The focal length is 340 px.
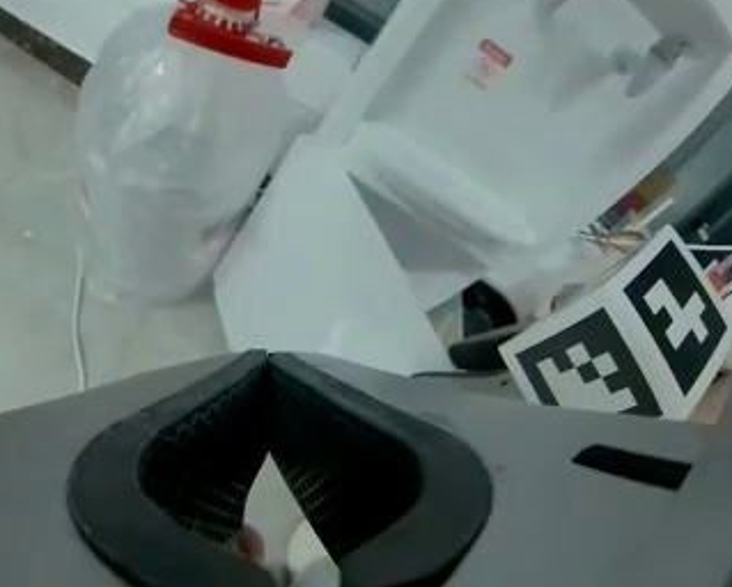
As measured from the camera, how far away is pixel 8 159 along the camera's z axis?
412 millimetres

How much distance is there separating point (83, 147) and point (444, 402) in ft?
1.192

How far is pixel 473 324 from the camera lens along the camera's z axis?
796mm

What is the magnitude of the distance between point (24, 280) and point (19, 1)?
0.773 m

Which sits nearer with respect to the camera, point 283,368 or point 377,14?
point 283,368

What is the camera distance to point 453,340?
2.131 feet

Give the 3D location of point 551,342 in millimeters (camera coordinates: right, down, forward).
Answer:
(81, 24, 158)

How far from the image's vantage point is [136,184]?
10.45 inches

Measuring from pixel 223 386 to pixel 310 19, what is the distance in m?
0.694

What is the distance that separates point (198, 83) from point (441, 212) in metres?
0.270

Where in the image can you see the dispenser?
(595, 35)

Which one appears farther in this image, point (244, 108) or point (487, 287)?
point (487, 287)

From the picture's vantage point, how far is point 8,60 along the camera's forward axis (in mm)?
437

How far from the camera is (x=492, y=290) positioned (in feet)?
2.575

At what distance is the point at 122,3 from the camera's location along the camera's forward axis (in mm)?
413

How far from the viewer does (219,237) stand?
43.8cm

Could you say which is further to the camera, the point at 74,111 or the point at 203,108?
the point at 74,111

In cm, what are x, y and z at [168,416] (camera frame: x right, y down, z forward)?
(-3.8, 2.8, 6.6)
